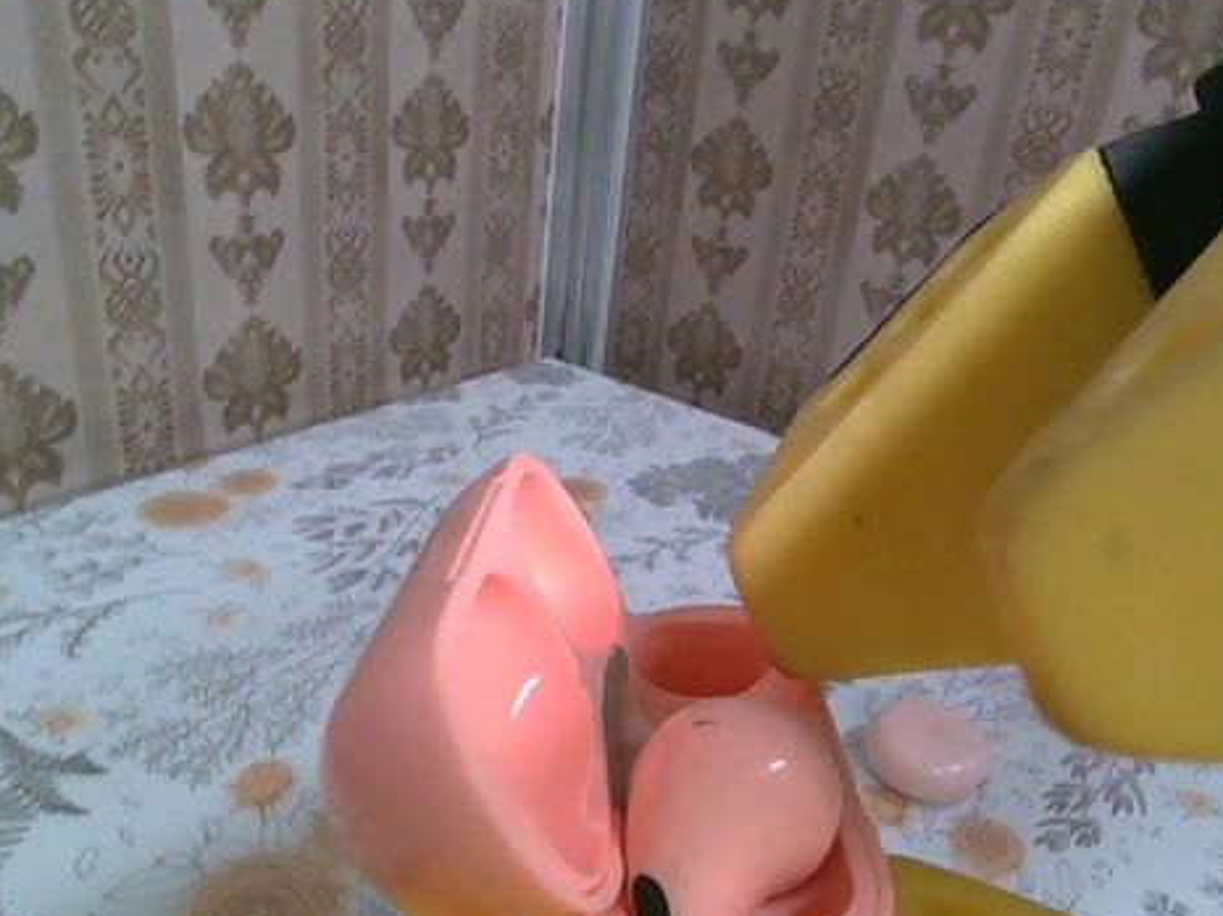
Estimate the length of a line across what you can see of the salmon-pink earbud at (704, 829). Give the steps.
Physical size ≈ 1.4 cm
Opposite edges: (627, 829), (837, 829)
Size in pixels = 837 - 627 = 210 px
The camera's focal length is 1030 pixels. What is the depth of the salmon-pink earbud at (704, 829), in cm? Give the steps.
Distance = focal length · physical size / size in pixels = 1030 · 1.4 / 210 = 6.9 cm
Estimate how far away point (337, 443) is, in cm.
59.6
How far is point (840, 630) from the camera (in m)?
0.094
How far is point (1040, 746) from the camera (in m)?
0.435
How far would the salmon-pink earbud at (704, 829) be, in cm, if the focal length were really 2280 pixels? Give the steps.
Distance = focal length · physical size / size in pixels = 2280 · 1.4 / 210 = 15.2 cm
